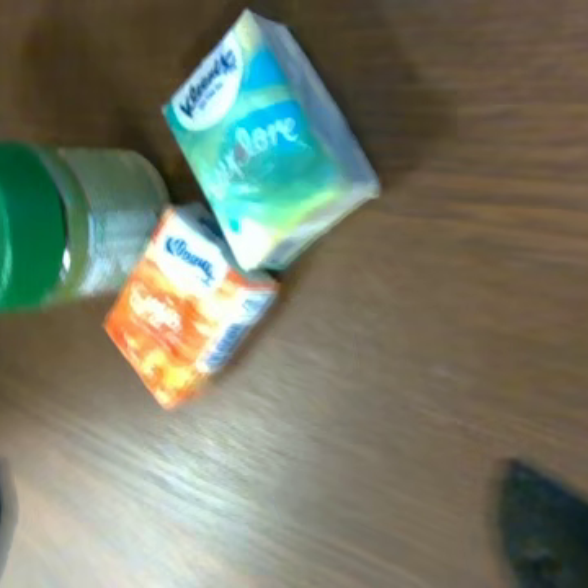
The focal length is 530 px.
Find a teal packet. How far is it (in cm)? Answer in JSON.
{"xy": [257, 123], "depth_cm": 17.6}
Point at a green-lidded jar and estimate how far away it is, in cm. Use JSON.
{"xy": [43, 213], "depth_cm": 19.0}
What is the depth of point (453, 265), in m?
0.175
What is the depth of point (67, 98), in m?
0.284
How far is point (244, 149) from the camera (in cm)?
17.9
